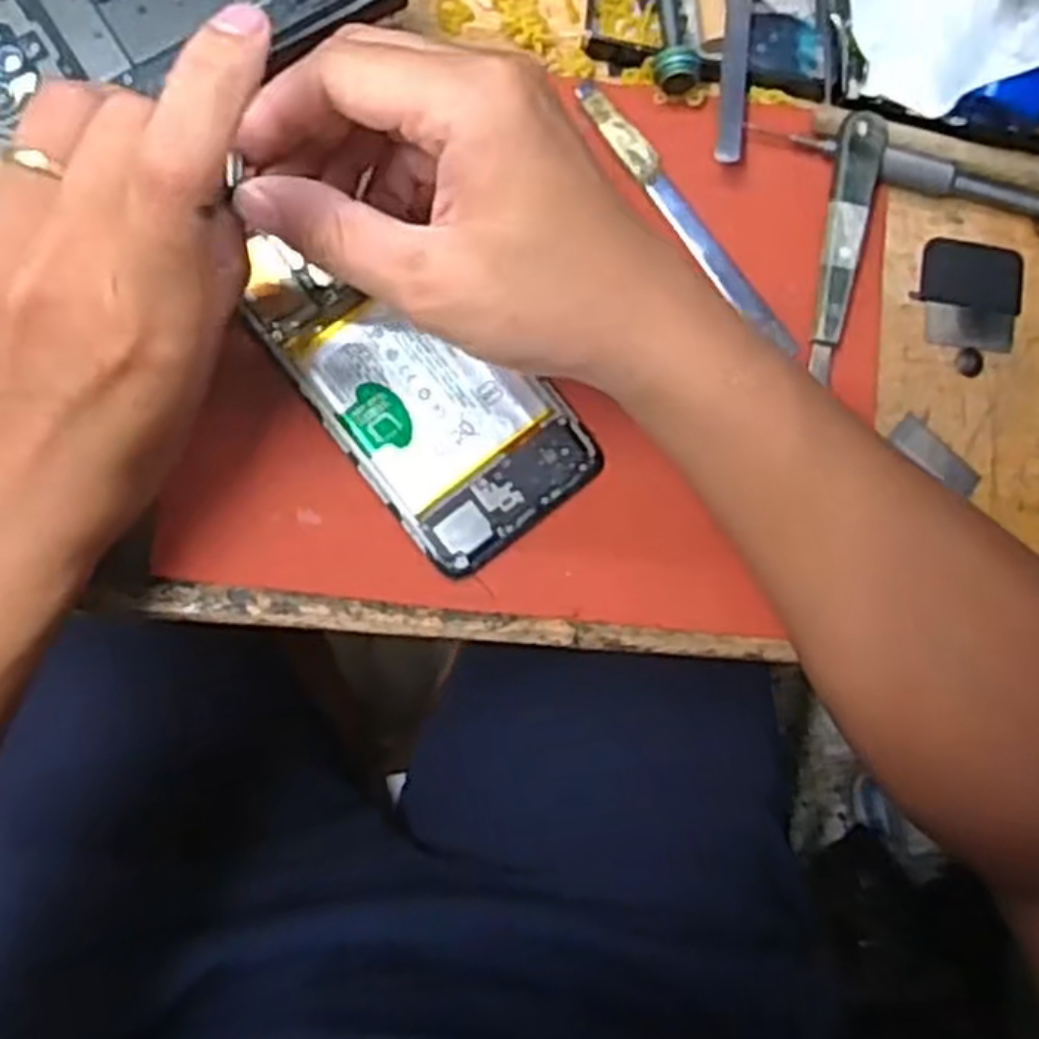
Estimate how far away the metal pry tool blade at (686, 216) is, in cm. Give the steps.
Endpoints: (582, 82), (791, 356)
Real span ≈ 13.1 cm
Span in pixels = √((791 - 582)² + (356 - 82)²) = 345 px
Focal length ≈ 1050 px
Depth = focal length · real span / span in pixels = 1050 · 13.1 / 345 = 39.9 cm
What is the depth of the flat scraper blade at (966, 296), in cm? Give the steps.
Endpoints: (965, 241), (965, 349)
Real span ≈ 4.2 cm
Span in pixels = 349 - 241 = 108 px
Depth = focal length · real span / span in pixels = 1050 · 4.2 / 108 = 40.8 cm
